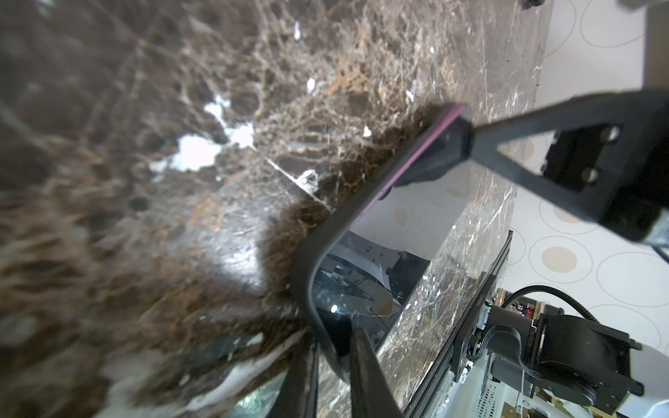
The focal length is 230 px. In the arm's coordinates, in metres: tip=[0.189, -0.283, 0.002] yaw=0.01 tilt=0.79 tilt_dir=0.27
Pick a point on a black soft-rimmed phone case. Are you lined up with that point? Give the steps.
Black soft-rimmed phone case: pixel (304, 260)
Spot straight below the gripper: (329, 344)
Error right in the picture ~ -0.009 m
Error up in the picture ~ 0.036 m
Picture right, in the arm's axes = (cos(yaw), sin(yaw)) = (cos(0.01), sin(0.01)) = (1.000, 0.010)
Picture up, in the arm's axes = (-sin(yaw), cos(yaw)) = (-0.010, 1.000)
Move = error right * picture right + error up * picture up = -0.009 * (1.000, 0.010) + 0.036 * (-0.010, 1.000) = (-0.009, 0.036) m
Goal = tip + move = (0.189, -0.283) + (-0.009, 0.036) = (0.180, -0.247) m
Length of the move = sqrt((-0.009)**2 + 0.036**2) = 0.037 m
Lined up (within 0.02 m)? 0.037 >= 0.02, so no
